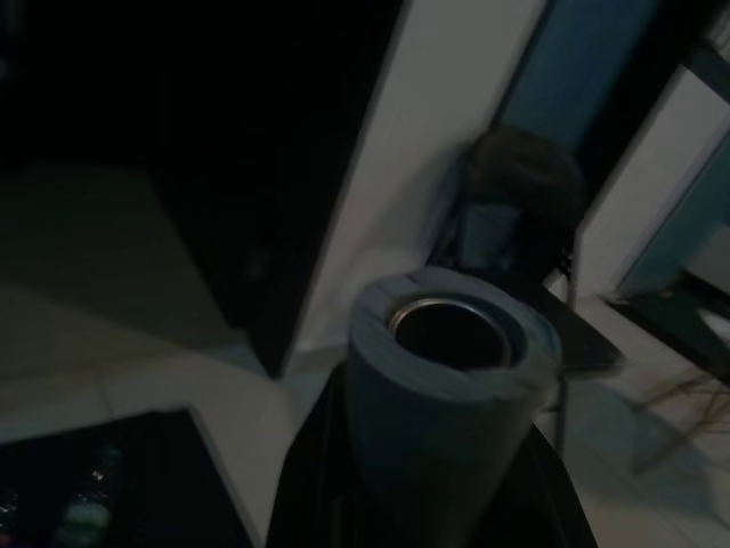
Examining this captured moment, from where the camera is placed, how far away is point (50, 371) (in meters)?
0.915

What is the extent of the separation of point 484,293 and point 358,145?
2.631ft

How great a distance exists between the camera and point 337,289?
3.420 feet

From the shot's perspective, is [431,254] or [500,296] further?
[431,254]

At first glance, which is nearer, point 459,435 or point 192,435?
point 459,435

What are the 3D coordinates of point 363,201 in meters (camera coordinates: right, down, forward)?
(0.004, -0.132, 0.928)

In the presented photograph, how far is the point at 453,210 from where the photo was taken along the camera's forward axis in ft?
3.672

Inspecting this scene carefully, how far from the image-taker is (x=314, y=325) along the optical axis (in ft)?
3.523

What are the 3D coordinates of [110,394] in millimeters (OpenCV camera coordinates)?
(-495, 251, 914)

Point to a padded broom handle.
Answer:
(452, 377)

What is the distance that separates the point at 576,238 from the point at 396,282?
3.883ft

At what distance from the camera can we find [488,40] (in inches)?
34.44

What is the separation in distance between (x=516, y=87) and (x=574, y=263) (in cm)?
45.4

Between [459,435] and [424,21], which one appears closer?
[459,435]

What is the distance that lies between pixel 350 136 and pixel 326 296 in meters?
0.366

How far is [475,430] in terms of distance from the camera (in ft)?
0.206

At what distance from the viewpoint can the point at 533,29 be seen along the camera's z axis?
924 millimetres

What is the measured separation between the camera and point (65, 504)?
714 mm
